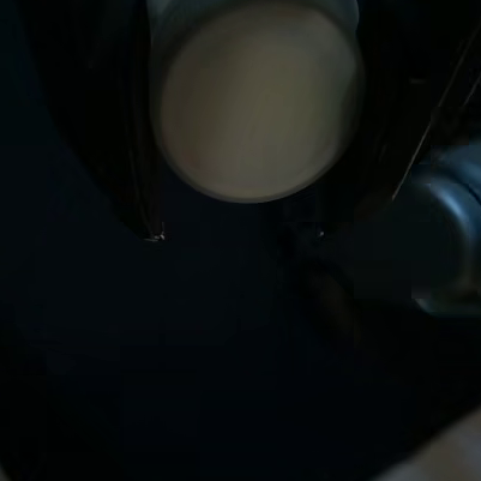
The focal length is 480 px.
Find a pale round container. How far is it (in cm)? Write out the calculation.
Location: (257, 70)
Endpoints: (151, 97), (360, 97)
Size in the image = 360 - 151 = 209 px
True size ~ 3.3 cm
Distance = focal length * true size / size in the image = 480 * 3.3 / 209 = 7.6 cm
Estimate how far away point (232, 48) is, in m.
0.069
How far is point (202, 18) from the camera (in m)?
0.067
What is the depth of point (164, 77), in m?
0.074
